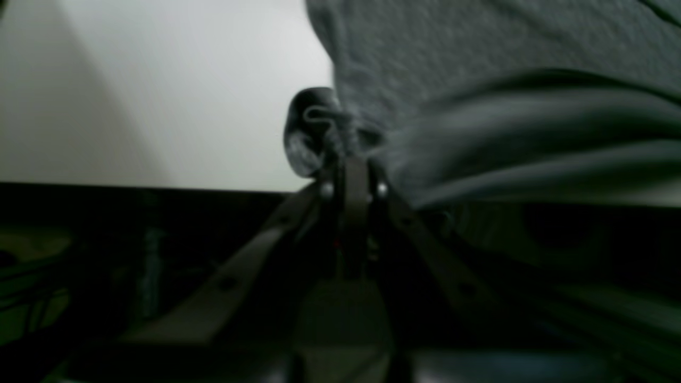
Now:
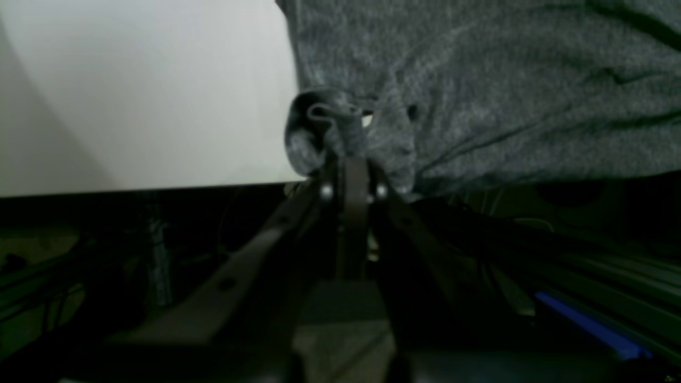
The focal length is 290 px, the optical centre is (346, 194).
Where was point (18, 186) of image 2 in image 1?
[78, 177]
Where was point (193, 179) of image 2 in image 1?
[235, 184]
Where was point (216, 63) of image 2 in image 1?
[266, 90]
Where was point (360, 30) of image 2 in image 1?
[387, 75]
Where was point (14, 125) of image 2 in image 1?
[84, 124]
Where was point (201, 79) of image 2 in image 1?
[253, 102]
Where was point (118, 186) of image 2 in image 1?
[169, 185]
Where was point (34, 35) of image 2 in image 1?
[116, 52]
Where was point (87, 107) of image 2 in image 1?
[152, 115]
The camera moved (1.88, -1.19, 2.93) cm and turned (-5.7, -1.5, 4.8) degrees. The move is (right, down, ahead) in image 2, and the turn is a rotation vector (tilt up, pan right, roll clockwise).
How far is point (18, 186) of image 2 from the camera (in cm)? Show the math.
Match in image 1: (78, 177)
Lens distortion: too large to triangulate
Estimated depth ≈ 17.3 cm
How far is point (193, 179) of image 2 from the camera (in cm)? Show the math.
Match in image 1: (235, 184)
Lens distortion: small
With the camera's turn undone = (235, 184) rotated by (5.7, 1.5, -4.8) degrees = (241, 164)
Shift in x = 241 − 193 = 48 px
Pixels from centre = 241 − 346 = -105 px
Depth = (focal length × move right − pixels from centre × move ahead) ÷ shift = (290 × 1.88 − (-105) × 2.93) ÷ 48 = (545.2 − (-307.65)) ÷ 48 = 852.85 ÷ 48 = 17.8 cm
